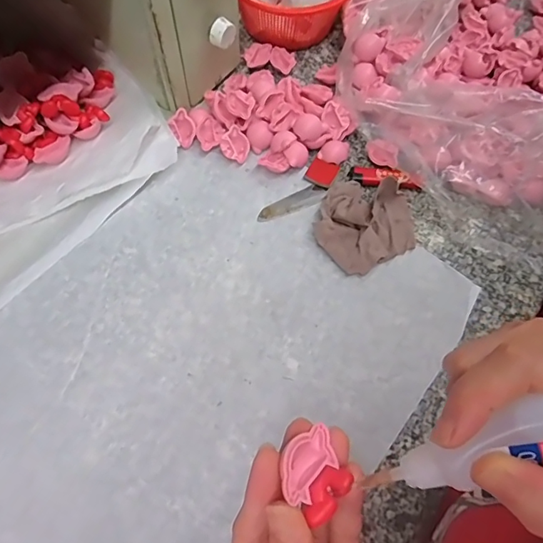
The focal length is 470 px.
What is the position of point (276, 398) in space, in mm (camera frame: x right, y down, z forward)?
(5, 104, 386)

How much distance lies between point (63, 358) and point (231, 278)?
154 millimetres

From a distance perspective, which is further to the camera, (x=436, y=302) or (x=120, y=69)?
(x=120, y=69)

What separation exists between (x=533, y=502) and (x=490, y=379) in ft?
0.14

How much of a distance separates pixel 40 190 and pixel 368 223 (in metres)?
0.30

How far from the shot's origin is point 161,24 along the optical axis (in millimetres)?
382

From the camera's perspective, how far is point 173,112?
1.561 feet

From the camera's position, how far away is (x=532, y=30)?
54.8 cm

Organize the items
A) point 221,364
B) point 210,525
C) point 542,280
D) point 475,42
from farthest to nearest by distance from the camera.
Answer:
point 475,42 > point 542,280 > point 221,364 > point 210,525

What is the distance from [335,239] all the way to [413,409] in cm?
16.2

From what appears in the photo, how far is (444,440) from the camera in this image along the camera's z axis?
0.17m

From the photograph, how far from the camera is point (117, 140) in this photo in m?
0.44

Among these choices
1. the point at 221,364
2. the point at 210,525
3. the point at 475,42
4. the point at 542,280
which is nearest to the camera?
the point at 210,525

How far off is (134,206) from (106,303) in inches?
3.97

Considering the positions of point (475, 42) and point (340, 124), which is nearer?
point (340, 124)

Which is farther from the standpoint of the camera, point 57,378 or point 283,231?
point 283,231

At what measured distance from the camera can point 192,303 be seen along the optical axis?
415mm

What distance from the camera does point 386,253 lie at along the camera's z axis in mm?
423

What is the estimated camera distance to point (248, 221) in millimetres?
449

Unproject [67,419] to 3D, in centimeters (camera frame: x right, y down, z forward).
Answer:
(-15.9, 11.5, 37.3)

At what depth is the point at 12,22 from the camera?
1.568 feet

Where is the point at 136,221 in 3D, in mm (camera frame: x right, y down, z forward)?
(-128, -48, 446)

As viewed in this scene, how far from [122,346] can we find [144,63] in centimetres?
26.1
